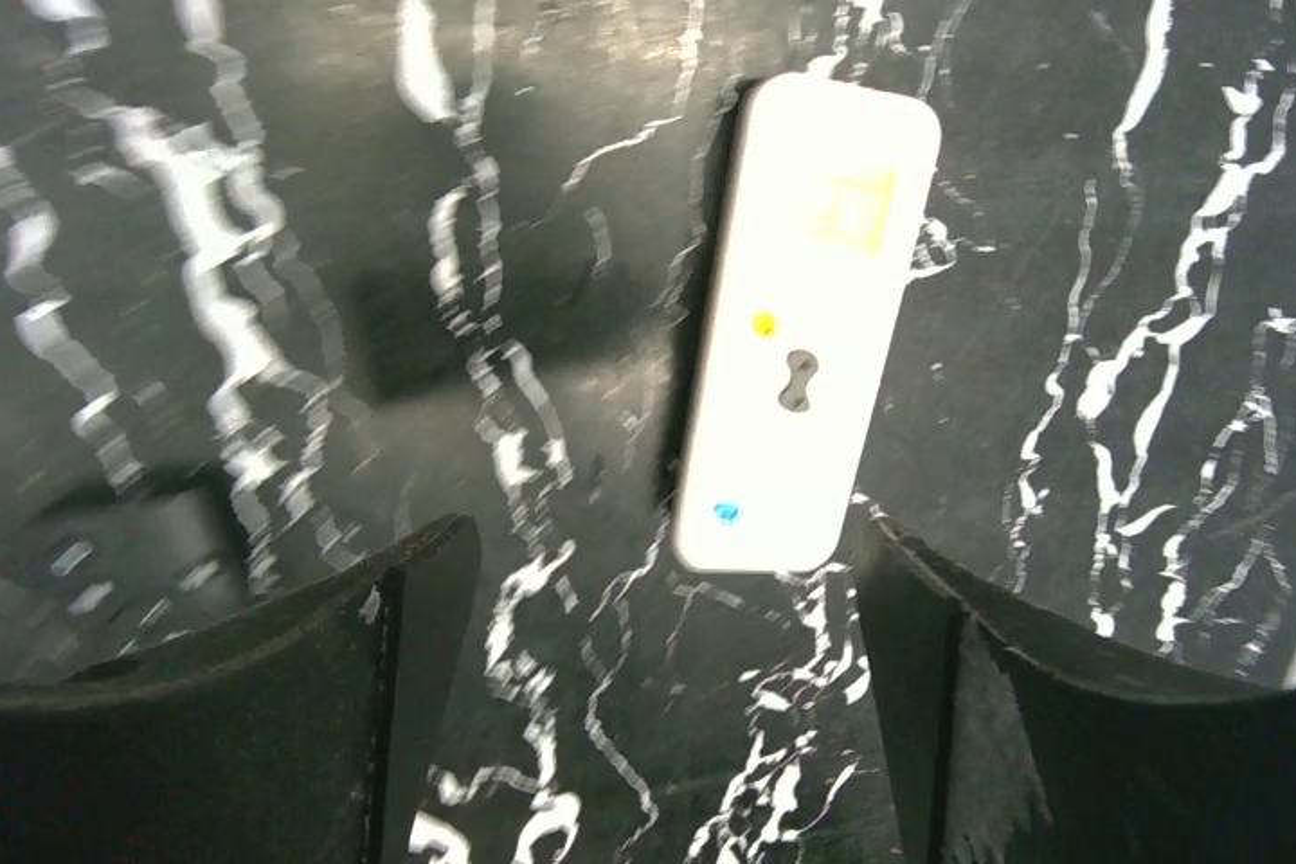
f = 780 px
Measure the width of the white remote control at pixel (837, 139) from the image. I need it in centimeters.
=> 5.0
longest dimension the white remote control at pixel (837, 139)
I need it in centimeters.
=> 13.2
